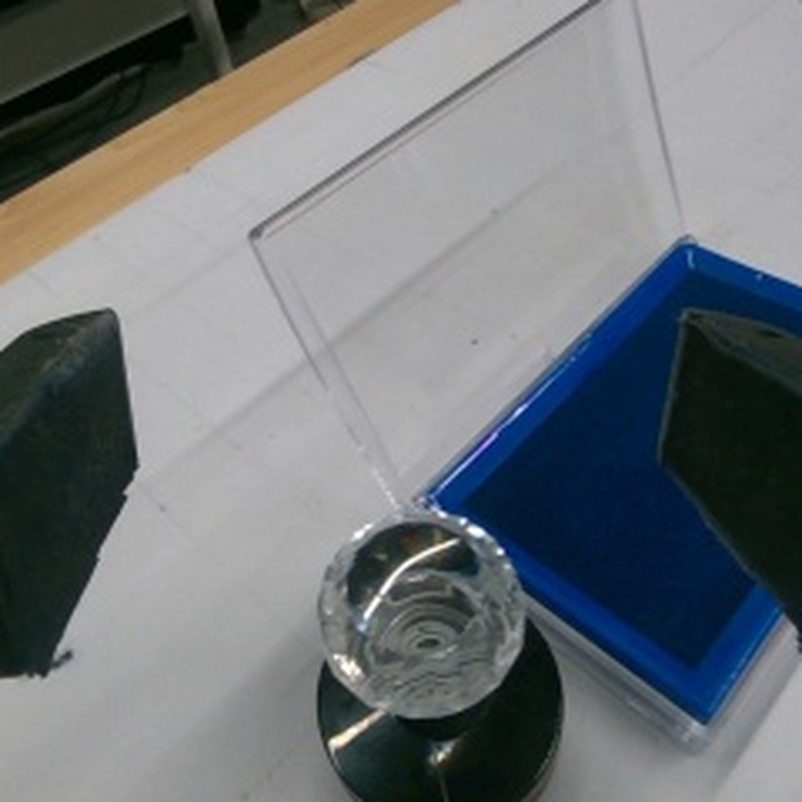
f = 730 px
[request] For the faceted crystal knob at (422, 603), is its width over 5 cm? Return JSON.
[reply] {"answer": false}
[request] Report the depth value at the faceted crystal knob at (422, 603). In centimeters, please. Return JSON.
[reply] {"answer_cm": 11.7}
